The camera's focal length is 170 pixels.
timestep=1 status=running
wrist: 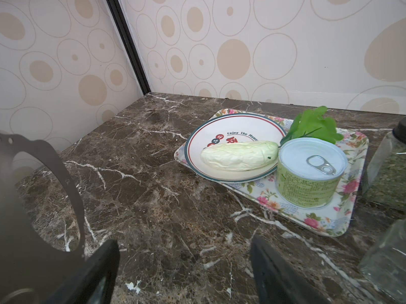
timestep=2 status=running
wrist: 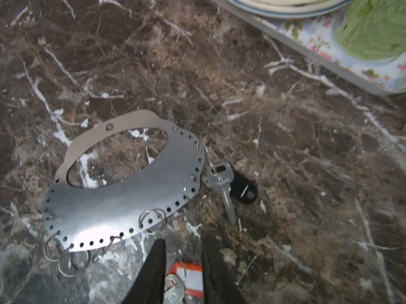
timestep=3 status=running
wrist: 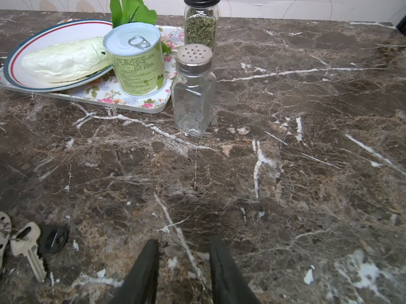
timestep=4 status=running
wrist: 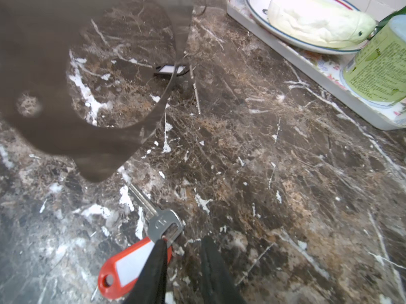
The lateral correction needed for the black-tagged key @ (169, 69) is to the left.
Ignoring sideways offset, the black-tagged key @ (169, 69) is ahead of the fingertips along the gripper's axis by 0.159 m.
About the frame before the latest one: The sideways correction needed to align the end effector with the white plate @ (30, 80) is 0.229 m left.
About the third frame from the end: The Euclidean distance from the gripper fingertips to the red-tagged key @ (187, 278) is 0.073 m.
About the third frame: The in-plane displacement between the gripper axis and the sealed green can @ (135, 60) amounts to 0.057 m left and 0.086 m up.
